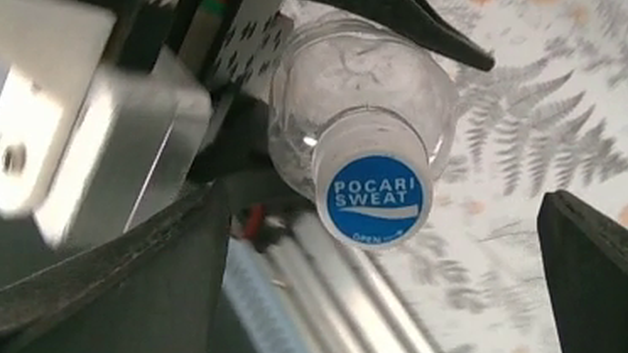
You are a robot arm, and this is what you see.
How wide is the white cap, for grasping purposes?
2.8 cm
